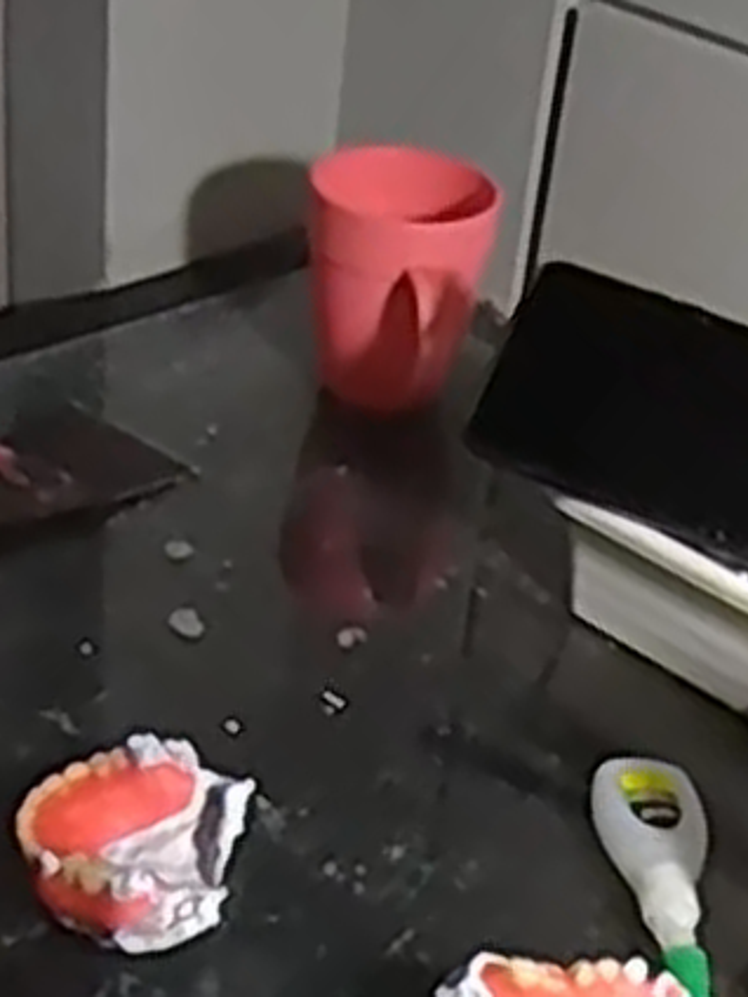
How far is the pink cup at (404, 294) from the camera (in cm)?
71.8
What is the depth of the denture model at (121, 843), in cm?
49.8
